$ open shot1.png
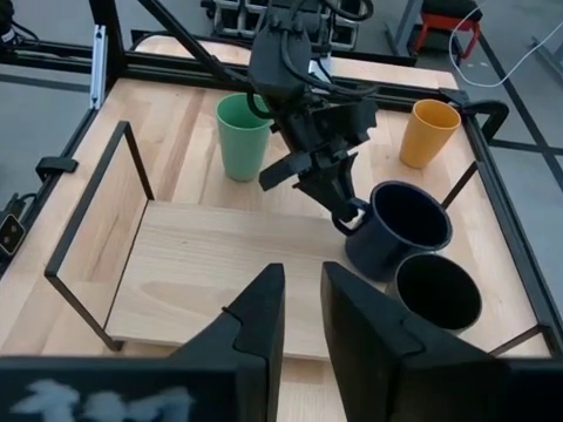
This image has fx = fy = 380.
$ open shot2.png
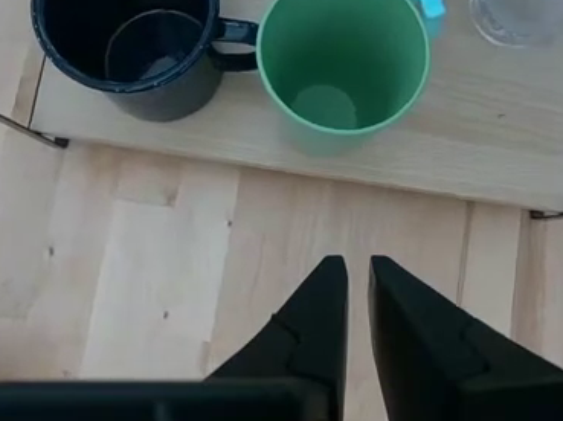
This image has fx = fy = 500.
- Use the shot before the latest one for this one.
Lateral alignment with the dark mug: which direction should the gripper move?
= right
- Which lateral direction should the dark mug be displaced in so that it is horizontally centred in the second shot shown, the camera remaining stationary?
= right
